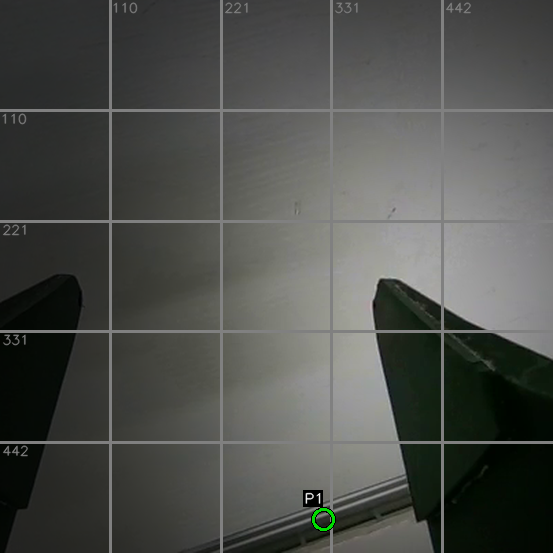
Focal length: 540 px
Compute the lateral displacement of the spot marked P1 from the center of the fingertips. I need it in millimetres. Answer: Right 57mm.
